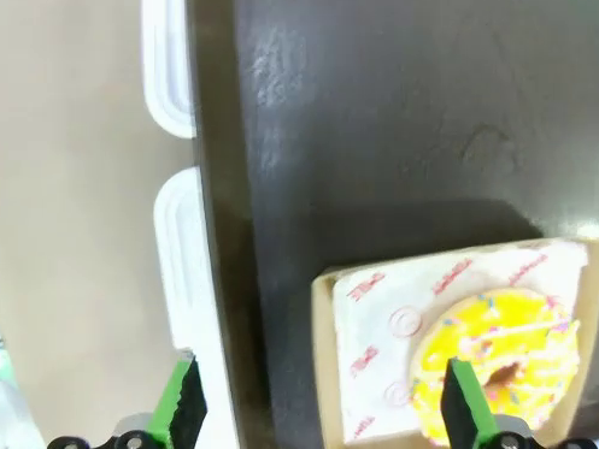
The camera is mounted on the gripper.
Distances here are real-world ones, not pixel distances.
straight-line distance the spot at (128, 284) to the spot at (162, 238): 3 inches.
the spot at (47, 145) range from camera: 15 inches.
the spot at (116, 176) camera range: 16 inches.
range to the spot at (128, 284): 17 inches.
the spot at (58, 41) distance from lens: 14 inches.
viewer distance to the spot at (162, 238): 15 inches.
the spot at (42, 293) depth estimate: 17 inches.
